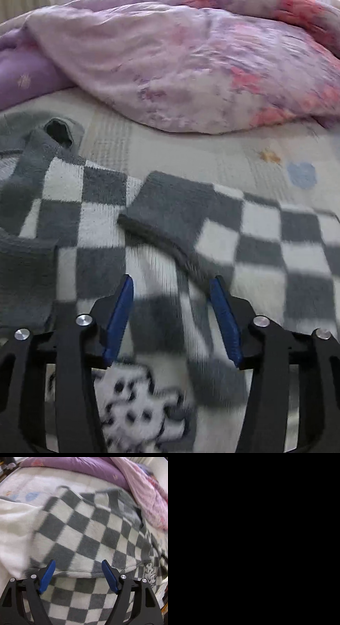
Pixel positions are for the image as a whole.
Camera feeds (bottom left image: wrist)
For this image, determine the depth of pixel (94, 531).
7.8 inches.

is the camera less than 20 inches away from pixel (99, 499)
Yes.

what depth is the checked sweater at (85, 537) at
7.4 inches.

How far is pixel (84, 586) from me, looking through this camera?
6.6 inches.

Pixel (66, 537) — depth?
6.6 inches.

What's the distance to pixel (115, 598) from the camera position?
7.0 inches.

